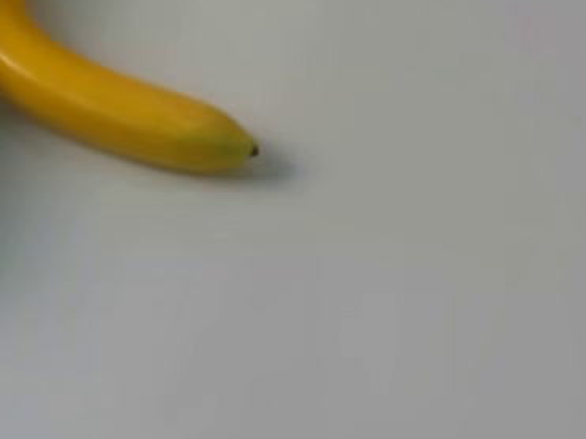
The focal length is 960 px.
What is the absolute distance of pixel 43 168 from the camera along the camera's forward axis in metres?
0.47

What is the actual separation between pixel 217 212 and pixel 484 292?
0.13 m

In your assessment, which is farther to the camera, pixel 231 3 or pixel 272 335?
pixel 231 3

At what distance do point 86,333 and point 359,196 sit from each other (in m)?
0.14

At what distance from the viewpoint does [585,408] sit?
1.402ft

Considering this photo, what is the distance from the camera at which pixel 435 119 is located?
488 mm

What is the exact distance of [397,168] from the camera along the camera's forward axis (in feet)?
1.56

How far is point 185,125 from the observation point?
1.461 ft

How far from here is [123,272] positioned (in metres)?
0.45

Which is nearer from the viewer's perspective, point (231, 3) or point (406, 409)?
point (406, 409)

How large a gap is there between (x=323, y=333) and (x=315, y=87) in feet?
0.43

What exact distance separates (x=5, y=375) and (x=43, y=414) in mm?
25

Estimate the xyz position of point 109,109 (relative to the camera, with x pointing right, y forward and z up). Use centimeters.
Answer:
(-8.5, 44.9, 5.1)

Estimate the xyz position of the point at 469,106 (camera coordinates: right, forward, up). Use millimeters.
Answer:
(91, 492, 58)

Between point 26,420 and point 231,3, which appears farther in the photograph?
point 231,3

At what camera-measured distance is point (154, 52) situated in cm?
49.9

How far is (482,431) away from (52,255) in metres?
0.21

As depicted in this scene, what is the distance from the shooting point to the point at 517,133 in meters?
0.49

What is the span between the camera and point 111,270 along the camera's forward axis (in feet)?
1.46

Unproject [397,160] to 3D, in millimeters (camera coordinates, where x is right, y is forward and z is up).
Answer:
(52, 477, 29)

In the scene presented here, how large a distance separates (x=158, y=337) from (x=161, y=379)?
0.064 ft
